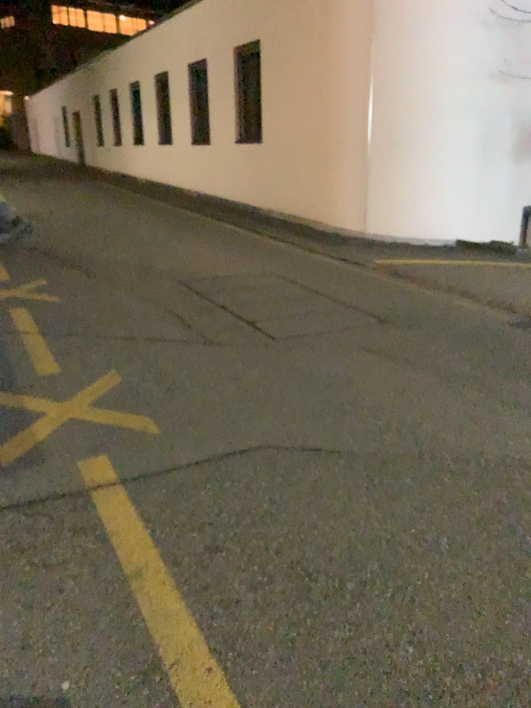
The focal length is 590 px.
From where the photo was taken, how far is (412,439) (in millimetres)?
3240

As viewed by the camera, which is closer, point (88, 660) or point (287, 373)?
point (88, 660)

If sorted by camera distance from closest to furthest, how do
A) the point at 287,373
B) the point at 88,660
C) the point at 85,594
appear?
the point at 88,660
the point at 85,594
the point at 287,373

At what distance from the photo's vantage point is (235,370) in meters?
4.13

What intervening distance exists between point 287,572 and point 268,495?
52cm

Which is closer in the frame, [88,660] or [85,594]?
[88,660]

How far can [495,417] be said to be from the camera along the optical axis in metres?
3.52

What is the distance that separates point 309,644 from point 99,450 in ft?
5.12

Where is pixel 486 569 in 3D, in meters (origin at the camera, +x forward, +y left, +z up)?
(2.25, -0.84, -0.85)

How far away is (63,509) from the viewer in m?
2.57

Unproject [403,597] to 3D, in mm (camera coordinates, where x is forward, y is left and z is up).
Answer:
(2115, -496, -894)

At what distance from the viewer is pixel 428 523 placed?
2.53 meters

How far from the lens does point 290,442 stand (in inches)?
126

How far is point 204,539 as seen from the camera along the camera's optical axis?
2400 millimetres

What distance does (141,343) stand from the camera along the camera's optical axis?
4.61m

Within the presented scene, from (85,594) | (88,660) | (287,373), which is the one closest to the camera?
(88,660)

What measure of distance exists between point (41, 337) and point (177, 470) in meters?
2.31

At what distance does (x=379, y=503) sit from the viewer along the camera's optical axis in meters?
2.67

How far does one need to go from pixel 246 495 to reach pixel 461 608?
1035 mm

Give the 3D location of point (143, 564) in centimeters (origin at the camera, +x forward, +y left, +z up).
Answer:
(225, 46, -82)

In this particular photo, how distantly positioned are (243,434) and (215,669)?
5.03ft

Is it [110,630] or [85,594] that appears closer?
[110,630]

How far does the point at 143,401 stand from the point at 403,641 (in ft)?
7.05
